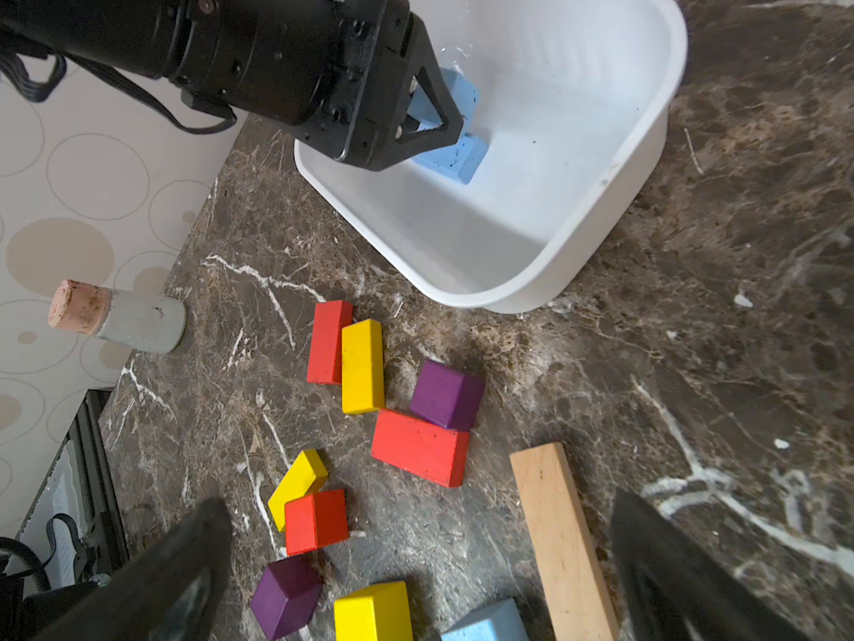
1. The tan plank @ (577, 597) sits on which side of the fingers, left or right?
Right, no doubt.
2. How far do I need to slide sideways to line up with the purple cube @ (288, 592)?
8.3 cm left, roughly.
3. Could you tell me the side and height adjustment to line the gripper up with the blue cube @ (485, 619)?
Adjust 2.9 cm right and 11.2 cm down.
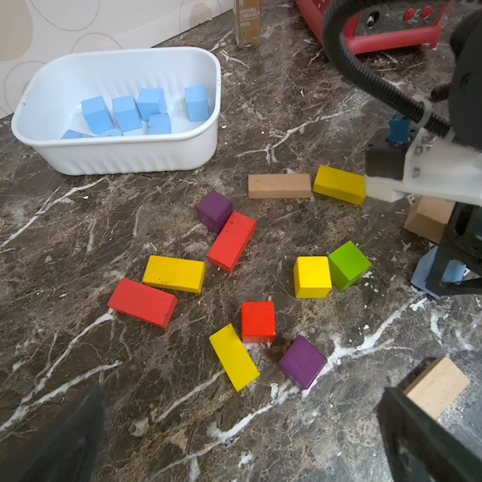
4. The red block @ (139, 301) sits on which side of the fingers, left or right?
Left, no doubt.
5. How far do I need to slide sideways to line up with the yellow cube @ (312, 267)?
6.7 cm right, roughly.
6. Could you tell me the side and height adjustment to line the gripper up with the yellow brick @ (336, 183)?
Adjust 11.2 cm right and 0.1 cm up.
